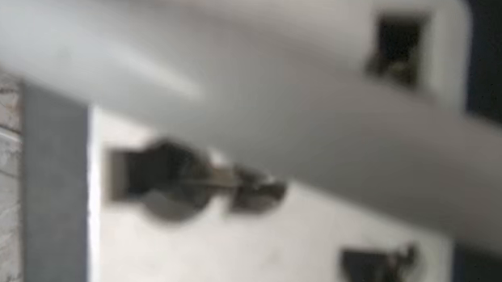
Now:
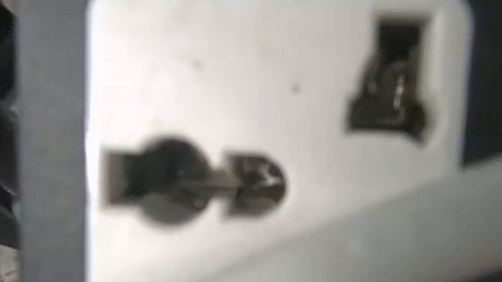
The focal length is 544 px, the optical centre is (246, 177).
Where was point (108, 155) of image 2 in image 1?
moved
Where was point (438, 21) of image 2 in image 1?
moved
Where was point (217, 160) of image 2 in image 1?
moved
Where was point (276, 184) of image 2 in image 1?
moved
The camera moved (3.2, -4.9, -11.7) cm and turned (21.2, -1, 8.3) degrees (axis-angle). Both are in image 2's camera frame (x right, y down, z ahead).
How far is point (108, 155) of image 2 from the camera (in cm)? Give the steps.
In image 1: it moved, so can't triangulate
Depth by eye ≈ 5.2 cm
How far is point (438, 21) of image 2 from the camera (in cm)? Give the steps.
In image 1: it moved, so can't triangulate
Depth by eye ≈ 4.8 cm
